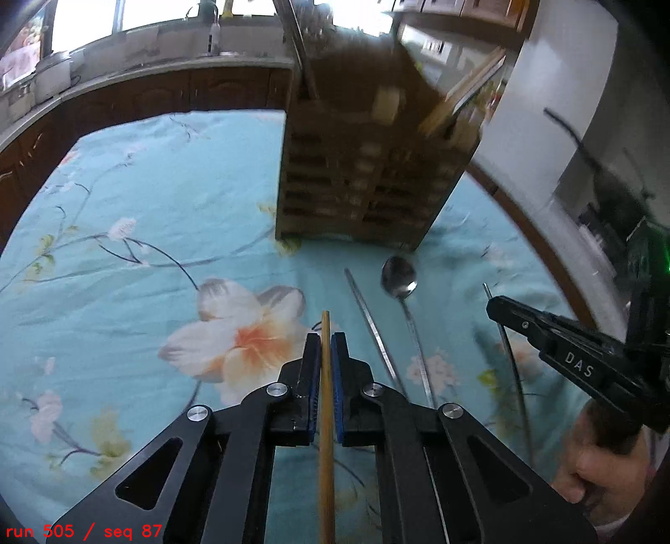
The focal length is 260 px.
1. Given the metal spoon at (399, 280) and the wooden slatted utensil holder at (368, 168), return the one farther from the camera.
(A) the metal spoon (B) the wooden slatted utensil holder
A
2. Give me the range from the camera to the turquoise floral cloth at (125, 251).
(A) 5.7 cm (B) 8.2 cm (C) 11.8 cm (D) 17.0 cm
D
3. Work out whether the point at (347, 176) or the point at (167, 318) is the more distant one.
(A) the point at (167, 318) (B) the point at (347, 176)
B
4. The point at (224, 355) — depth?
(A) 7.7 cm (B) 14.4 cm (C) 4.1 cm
B
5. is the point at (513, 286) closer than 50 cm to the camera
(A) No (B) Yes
B
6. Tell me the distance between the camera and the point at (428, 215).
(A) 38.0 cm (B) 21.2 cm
B
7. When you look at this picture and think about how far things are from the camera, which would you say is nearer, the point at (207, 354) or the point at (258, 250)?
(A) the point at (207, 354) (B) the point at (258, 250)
A
